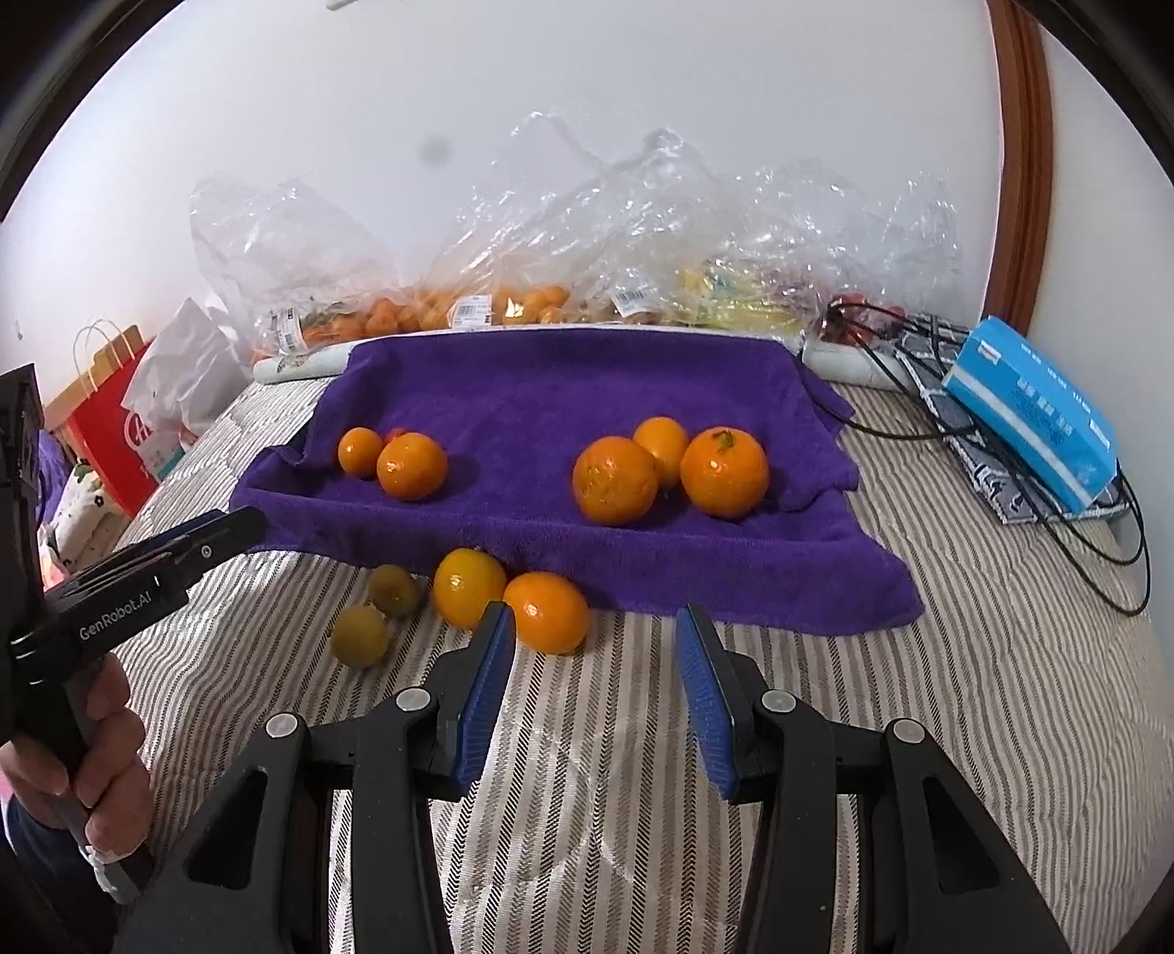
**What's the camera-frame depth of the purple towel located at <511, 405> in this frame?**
0.317 m

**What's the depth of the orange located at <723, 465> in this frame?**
0.200 m

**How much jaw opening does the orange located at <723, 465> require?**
0.043 m

